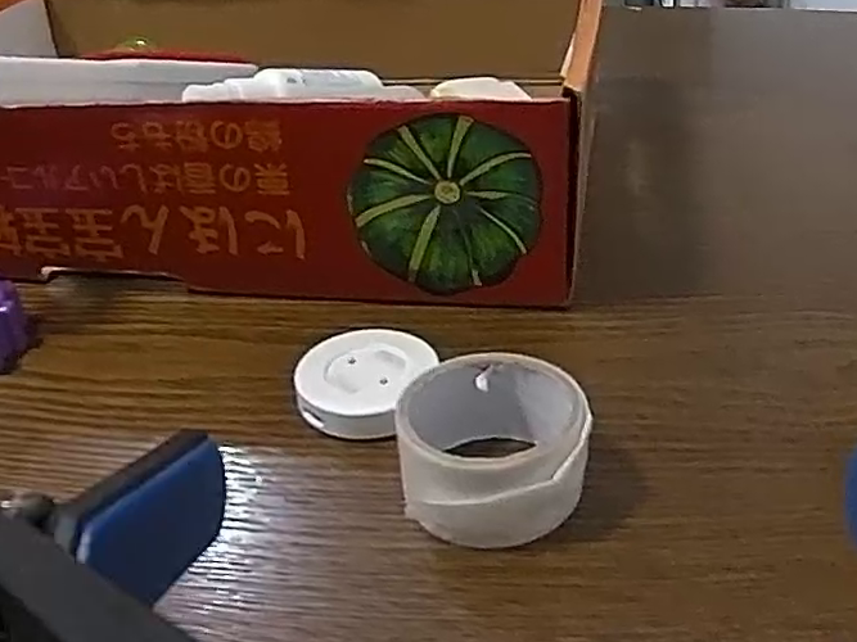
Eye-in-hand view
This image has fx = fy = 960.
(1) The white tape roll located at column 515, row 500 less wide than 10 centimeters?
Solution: yes
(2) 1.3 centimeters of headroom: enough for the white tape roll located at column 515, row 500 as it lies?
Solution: no
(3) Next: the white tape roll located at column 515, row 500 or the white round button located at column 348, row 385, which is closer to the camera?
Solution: the white tape roll
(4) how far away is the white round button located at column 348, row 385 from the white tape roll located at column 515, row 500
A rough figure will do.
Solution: 7 centimeters
